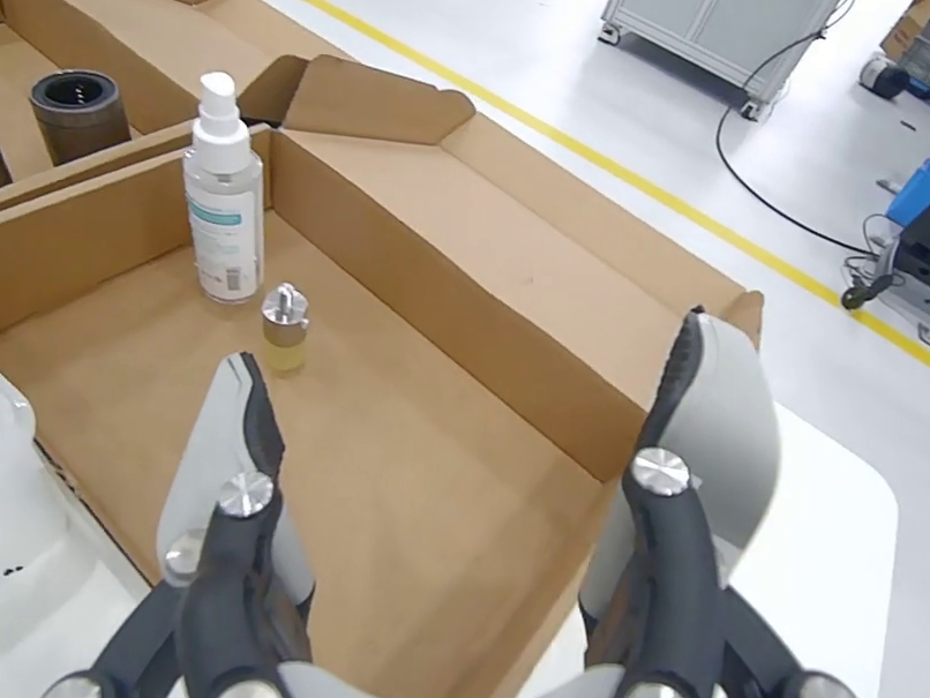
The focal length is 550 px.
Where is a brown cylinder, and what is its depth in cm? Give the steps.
Location: (77, 107)
Opposite edges: (39, 125), (121, 96)
Span in pixels = sqrt((121 - 39)^2 + (125 - 96)^2) = 87 px
True span: about 5.1 cm
Depth = focal length * true span / span in pixels = 550 * 5.1 / 87 = 32.2 cm
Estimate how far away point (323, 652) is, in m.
0.25
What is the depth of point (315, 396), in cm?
33.3
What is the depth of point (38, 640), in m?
0.23
